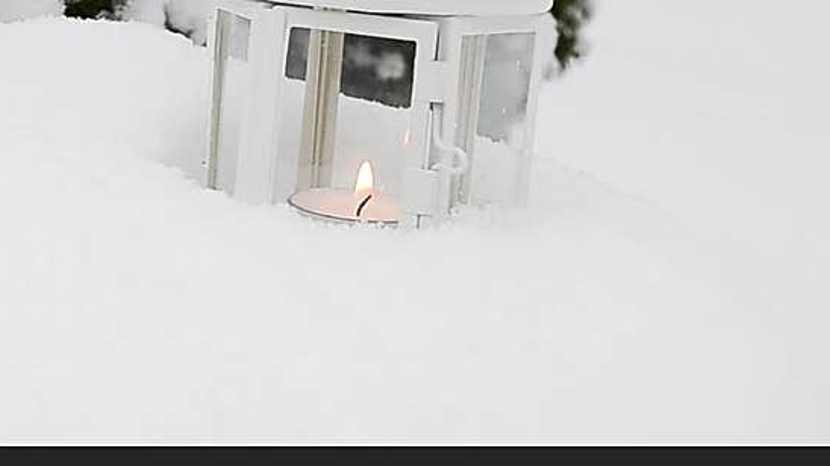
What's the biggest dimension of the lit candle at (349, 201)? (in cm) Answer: 4.1 centimeters.
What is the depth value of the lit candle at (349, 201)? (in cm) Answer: 83.5 centimeters.
